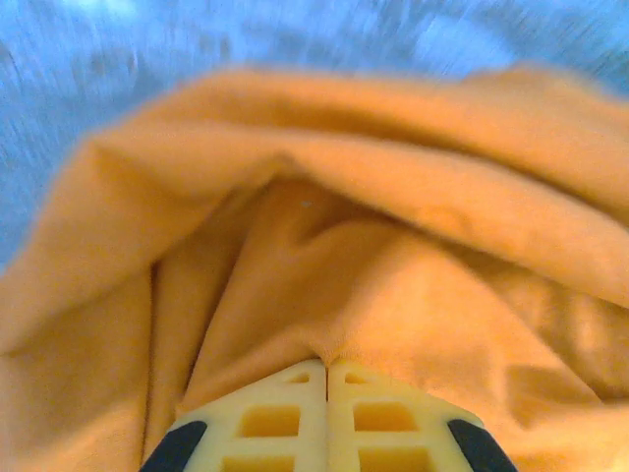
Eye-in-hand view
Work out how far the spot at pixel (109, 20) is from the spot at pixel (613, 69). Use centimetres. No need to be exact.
27 cm
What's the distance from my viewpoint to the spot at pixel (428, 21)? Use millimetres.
182 mm
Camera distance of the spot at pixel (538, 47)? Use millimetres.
205 mm
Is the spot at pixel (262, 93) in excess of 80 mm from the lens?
yes
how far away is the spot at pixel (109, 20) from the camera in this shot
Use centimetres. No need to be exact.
14 cm
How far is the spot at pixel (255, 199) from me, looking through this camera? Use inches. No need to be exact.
5 in
